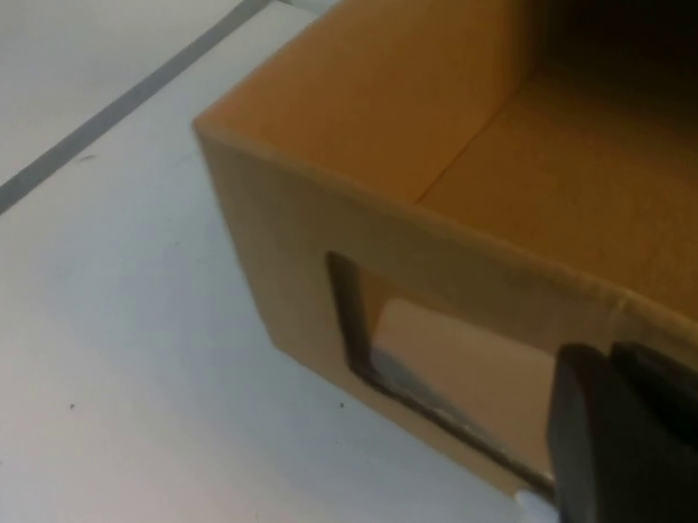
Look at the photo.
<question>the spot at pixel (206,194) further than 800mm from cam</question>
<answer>Nope.</answer>
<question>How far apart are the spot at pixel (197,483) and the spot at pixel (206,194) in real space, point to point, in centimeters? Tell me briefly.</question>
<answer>From the spot at pixel (197,483) to the spot at pixel (206,194) it is 28.1cm.</answer>
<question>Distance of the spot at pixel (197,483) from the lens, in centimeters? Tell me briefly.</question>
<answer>Looking through the camera, the spot at pixel (197,483) is about 38.9cm away.</answer>
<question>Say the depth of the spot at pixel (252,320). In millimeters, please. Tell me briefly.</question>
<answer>The spot at pixel (252,320) lies at roughly 482mm from the camera.</answer>
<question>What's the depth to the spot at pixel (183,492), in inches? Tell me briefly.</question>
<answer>The spot at pixel (183,492) has a depth from the camera of 15.1in.</answer>
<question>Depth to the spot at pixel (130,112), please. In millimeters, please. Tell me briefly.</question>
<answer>Along the camera's viewing axis, the spot at pixel (130,112) is 702mm out.</answer>
